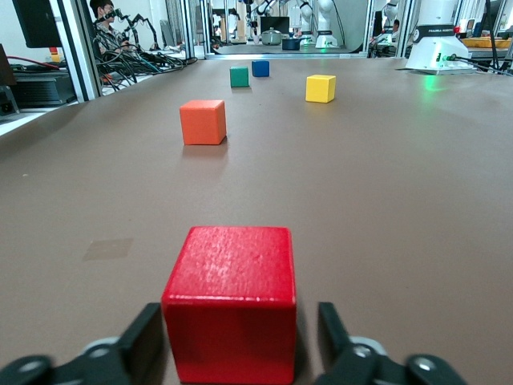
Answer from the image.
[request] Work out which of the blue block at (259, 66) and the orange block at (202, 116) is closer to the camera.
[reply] The orange block
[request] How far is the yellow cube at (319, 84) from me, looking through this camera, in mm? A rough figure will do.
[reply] 640mm
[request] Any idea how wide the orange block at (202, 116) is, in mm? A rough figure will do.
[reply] 58mm
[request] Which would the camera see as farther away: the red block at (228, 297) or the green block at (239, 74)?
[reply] The green block
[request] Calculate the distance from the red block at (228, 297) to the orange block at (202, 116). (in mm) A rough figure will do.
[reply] 322mm
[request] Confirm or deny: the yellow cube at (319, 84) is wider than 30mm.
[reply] Yes
